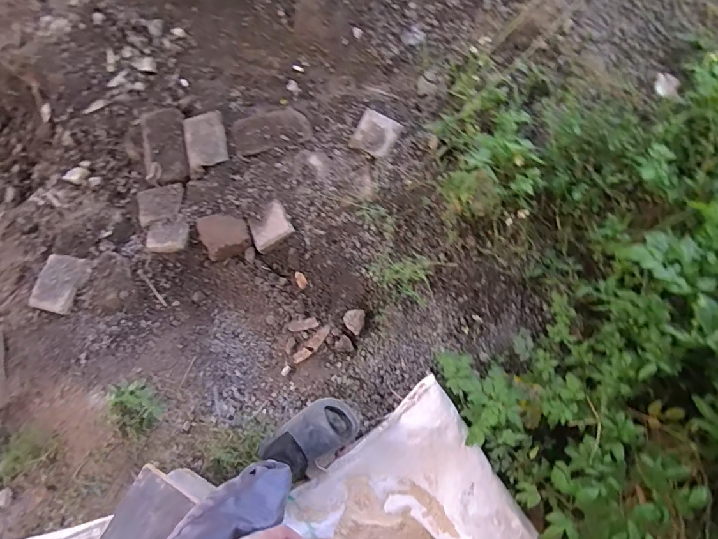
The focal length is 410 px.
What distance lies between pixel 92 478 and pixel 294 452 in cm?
50.1

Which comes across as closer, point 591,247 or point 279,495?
point 279,495

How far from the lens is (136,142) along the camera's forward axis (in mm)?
1117

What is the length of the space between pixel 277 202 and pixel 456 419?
2.186 ft

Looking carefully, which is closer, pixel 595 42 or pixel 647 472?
pixel 647 472

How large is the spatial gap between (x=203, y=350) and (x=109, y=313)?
24.3 centimetres

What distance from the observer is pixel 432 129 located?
104.1 centimetres

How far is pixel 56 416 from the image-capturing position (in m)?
0.983

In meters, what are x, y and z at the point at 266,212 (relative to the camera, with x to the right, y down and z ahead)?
(-0.235, -0.146, 1.053)

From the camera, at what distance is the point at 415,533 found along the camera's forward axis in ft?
2.982

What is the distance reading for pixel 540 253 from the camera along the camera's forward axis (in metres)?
0.940

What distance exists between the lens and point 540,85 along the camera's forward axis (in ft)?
3.310

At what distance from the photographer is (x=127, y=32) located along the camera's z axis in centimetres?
116.1

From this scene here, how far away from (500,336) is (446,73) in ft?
2.318

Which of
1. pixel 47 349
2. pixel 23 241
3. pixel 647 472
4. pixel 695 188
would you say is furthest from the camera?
pixel 23 241

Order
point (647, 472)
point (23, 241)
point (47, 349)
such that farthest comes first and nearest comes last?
1. point (23, 241)
2. point (47, 349)
3. point (647, 472)

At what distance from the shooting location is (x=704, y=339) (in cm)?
56.3

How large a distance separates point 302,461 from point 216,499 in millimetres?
253

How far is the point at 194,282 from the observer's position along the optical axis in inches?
41.57

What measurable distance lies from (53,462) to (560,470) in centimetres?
109.0

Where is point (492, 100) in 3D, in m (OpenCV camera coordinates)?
(0.334, -0.421, 1.020)

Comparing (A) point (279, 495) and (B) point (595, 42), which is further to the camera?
(B) point (595, 42)

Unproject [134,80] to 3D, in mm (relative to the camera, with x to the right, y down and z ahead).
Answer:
(-625, -528, 1162)
